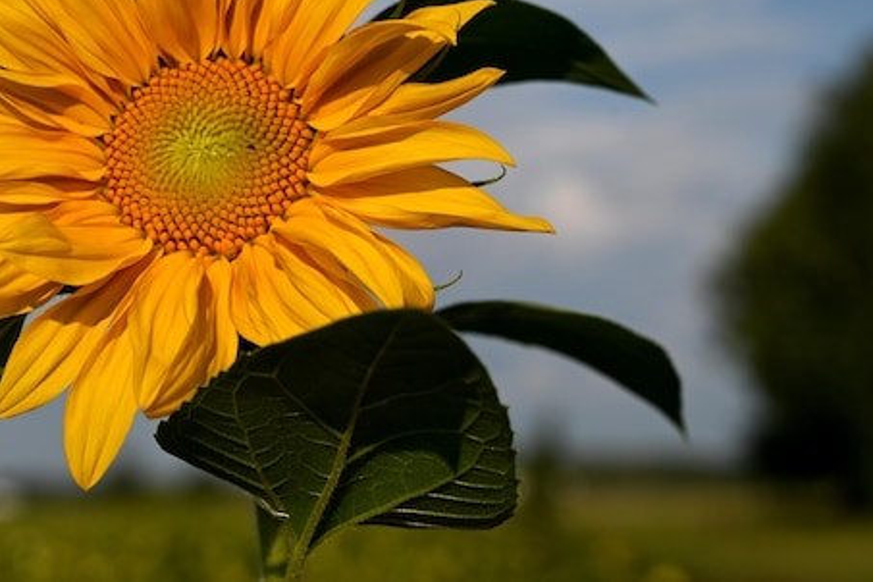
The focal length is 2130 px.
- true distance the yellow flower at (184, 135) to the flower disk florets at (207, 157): 8 millimetres.
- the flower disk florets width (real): 51 millimetres.
